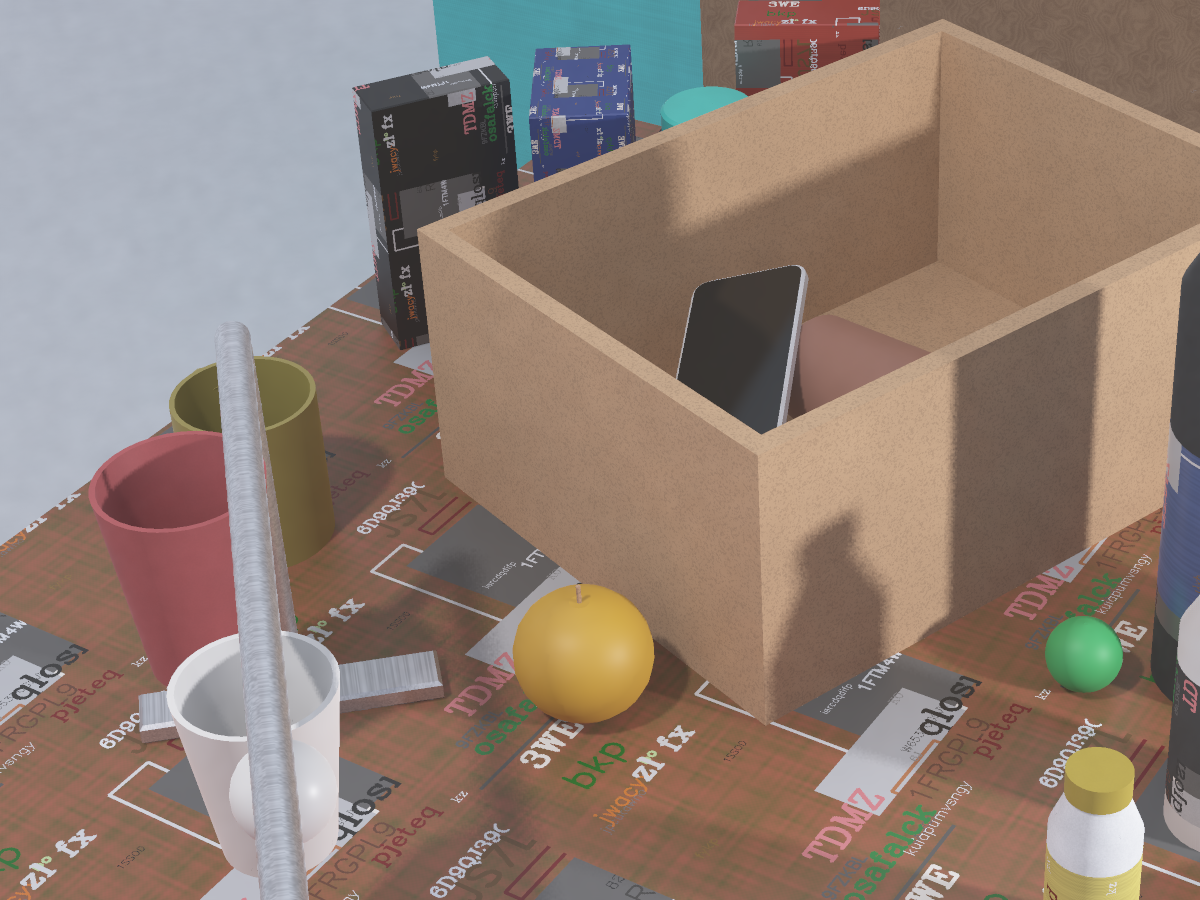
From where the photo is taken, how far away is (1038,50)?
1.865 m

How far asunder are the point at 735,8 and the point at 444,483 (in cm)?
63.9

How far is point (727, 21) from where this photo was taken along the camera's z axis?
2014 mm

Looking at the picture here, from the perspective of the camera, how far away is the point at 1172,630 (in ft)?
4.254

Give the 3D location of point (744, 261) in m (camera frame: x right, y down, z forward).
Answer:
(0.090, -0.117, 1.584)

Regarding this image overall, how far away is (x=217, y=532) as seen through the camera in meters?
1.187

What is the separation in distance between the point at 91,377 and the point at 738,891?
1711 mm

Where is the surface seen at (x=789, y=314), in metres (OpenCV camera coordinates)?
(0.111, -0.079, 1.491)

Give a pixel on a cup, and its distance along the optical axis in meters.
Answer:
(171, 562), 1.191 meters

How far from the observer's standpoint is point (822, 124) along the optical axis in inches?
61.96

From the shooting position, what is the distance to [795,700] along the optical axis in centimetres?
132.7

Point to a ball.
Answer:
[1084,654]

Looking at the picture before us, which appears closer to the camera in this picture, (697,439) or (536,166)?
(697,439)

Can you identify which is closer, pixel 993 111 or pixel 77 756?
pixel 77 756

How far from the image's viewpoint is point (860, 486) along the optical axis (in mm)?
1284

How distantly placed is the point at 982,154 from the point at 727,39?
45.3 centimetres

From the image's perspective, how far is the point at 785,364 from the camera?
1463 millimetres

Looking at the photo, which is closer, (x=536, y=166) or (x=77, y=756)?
(x=77, y=756)

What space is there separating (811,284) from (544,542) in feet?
0.961
